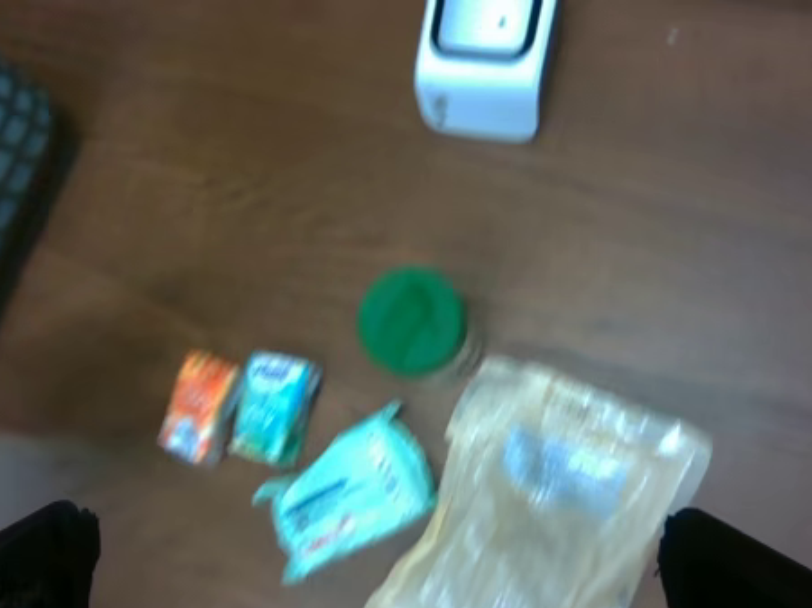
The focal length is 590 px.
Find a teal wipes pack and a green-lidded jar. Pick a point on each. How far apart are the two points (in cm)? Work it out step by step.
Teal wipes pack: pixel (361, 493), depth: about 40.1 cm
Green-lidded jar: pixel (417, 340), depth: about 34.6 cm
Gap in the image plane: about 11.2 cm
Depth gap = 40.1 - 34.6 = 5.5 cm
Straight-line distance = sqrt(gap in the image plane^2 + depth gap^2) = sqrt(11.2^2 + 5.5^2) = 12.5 cm
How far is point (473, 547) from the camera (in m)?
0.355
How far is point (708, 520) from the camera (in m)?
0.085
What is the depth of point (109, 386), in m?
0.511
